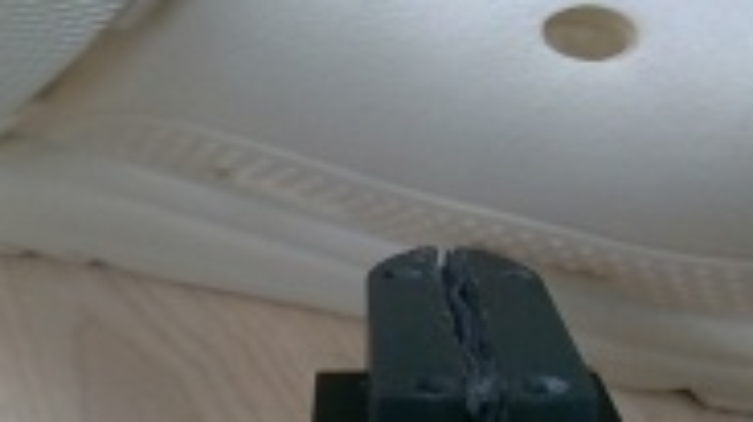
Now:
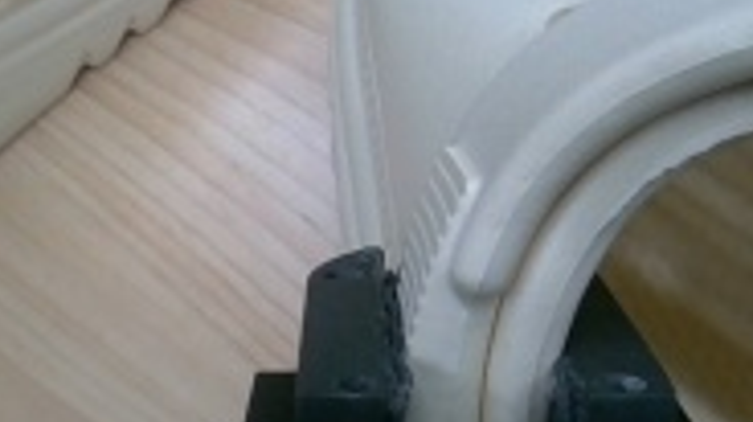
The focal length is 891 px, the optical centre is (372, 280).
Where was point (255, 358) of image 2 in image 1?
out of view
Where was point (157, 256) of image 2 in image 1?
out of view
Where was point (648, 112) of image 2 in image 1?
out of view
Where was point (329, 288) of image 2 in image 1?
on the gripper
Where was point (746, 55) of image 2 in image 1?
out of view
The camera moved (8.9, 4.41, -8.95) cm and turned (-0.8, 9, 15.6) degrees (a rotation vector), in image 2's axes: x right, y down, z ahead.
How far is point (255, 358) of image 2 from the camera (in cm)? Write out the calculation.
In image 1: out of view, so can't triangulate
Estimated depth ≈ 20.7 cm
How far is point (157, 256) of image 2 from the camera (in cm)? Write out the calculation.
In image 1: out of view, so can't triangulate
Estimated depth ≈ 21.9 cm
